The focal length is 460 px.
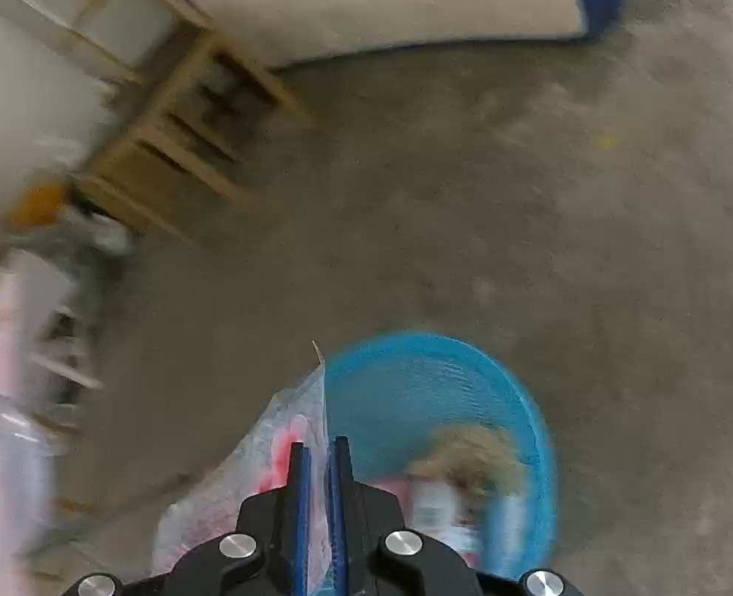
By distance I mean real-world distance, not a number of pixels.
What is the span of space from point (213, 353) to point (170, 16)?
4.991 feet

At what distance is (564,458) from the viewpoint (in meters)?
0.420

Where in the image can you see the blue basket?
[468,389]

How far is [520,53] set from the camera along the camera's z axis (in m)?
0.805

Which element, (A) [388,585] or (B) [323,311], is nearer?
(A) [388,585]

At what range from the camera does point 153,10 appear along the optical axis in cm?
146.8

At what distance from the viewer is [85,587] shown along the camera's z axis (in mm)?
55

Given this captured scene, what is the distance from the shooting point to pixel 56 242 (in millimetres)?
1467

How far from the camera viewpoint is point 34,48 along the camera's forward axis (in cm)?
162.9

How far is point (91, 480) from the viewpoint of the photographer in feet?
3.326

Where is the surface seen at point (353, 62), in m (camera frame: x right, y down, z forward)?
(-0.024, -0.720, 1.261)

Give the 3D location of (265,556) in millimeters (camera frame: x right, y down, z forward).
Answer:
(-18, 48, 74)

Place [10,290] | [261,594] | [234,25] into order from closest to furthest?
[261,594] < [10,290] < [234,25]

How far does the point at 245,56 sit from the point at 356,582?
3.692 ft

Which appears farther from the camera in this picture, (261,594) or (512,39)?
(512,39)

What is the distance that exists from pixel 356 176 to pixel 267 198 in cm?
29.6

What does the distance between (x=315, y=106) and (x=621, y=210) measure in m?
0.970

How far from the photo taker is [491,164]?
0.699 m
